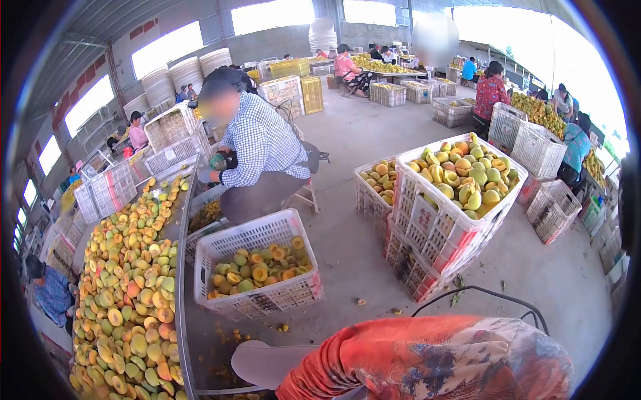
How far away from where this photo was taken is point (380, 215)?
0.951 meters

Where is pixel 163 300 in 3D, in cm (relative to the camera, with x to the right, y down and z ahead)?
(-54.4, 32.5, 48.5)

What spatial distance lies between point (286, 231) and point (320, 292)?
0.338 metres

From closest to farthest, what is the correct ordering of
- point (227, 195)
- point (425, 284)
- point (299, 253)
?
point (425, 284) → point (227, 195) → point (299, 253)

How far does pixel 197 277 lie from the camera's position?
719 millimetres

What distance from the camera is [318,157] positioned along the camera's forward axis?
113.0cm

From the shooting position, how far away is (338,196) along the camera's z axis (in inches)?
56.61

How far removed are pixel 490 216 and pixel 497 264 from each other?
69.4 cm

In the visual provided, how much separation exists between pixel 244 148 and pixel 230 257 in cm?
56.8

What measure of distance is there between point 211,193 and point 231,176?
1.651 feet

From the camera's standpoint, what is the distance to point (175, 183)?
3.343 feet

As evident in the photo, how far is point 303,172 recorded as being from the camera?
1.055 metres

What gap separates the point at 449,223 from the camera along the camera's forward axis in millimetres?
497

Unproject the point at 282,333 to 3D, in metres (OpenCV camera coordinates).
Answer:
(-0.185, 0.584, 0.791)

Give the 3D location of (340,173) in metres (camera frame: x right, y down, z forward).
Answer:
(0.143, -0.250, 1.622)

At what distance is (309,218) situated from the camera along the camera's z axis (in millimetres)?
1278

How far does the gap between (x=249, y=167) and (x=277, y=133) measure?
205mm

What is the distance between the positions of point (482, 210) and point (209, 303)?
3.333 feet

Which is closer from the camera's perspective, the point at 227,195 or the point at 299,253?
the point at 227,195

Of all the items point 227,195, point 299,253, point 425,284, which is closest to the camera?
point 425,284

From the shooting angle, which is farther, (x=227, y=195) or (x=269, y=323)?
(x=227, y=195)

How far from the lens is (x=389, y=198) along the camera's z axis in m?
0.923
